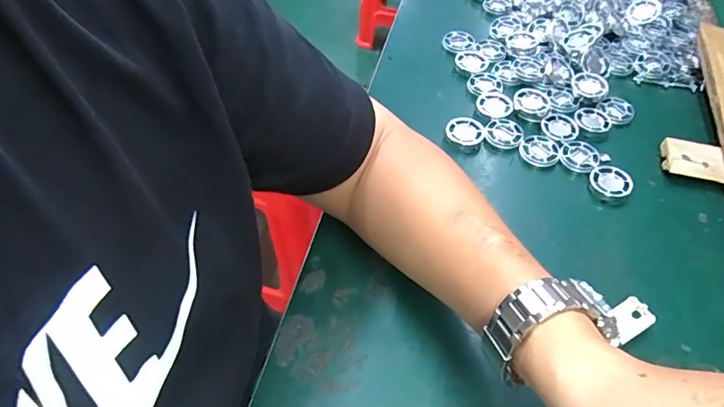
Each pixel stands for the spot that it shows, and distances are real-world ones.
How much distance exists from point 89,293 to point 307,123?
5.74 inches

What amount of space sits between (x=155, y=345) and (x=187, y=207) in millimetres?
72

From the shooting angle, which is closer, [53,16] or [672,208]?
[53,16]

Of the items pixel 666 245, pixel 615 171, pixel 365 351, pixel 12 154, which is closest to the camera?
pixel 12 154

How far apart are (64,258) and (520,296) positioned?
201mm

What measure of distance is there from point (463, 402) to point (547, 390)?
12.8 cm

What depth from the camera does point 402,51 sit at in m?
0.584

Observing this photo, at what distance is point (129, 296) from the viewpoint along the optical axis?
0.227m

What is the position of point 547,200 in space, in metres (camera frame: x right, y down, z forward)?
(0.181, -0.002, 0.441)

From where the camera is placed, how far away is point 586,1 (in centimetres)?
62.1

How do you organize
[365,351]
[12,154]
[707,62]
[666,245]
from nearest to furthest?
[12,154] → [365,351] → [666,245] → [707,62]

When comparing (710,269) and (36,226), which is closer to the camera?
(36,226)

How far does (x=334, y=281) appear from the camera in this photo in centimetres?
38.6

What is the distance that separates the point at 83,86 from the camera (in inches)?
7.80

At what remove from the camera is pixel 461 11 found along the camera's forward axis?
2.156 feet

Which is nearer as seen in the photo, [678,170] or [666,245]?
[666,245]

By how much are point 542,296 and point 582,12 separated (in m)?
0.505

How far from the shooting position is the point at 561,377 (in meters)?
0.196

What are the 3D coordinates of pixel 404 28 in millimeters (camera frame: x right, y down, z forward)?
(57, -225, 615)

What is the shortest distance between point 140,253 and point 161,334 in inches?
1.80

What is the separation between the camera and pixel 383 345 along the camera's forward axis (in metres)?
0.350

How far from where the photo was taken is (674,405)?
0.540 feet

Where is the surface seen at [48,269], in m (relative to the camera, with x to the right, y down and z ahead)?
(-0.122, 0.026, 0.195)
